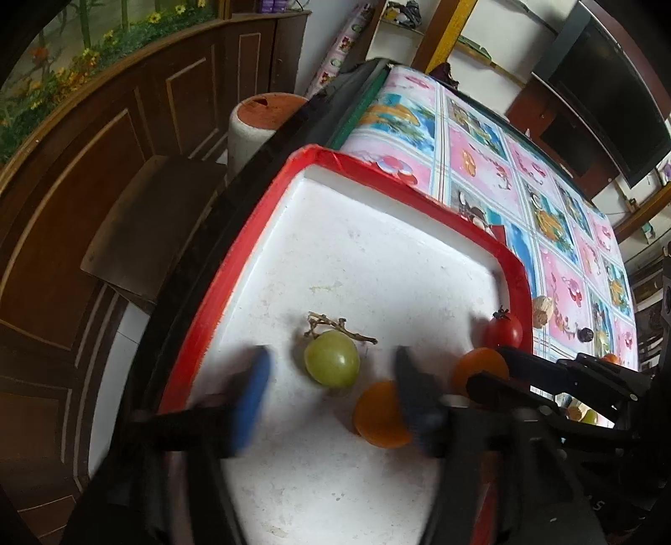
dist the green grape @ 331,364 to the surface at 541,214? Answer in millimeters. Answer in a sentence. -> The segment joining the green grape @ 331,364 and the surface at 541,214 has a length of 373 mm.
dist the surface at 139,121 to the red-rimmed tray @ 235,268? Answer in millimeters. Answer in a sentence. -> The segment joining the surface at 139,121 and the red-rimmed tray @ 235,268 has a length of 827 mm.
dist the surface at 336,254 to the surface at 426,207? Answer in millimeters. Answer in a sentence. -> The segment joining the surface at 336,254 and the surface at 426,207 has a length of 73 mm.
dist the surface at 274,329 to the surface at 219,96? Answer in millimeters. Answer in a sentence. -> The segment joining the surface at 274,329 and the surface at 219,96 has a length of 1211 mm.
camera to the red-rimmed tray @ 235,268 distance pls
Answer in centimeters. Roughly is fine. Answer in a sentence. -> The red-rimmed tray @ 235,268 has a depth from the camera of 12 cm.
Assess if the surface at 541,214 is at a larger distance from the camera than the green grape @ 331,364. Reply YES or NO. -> YES.
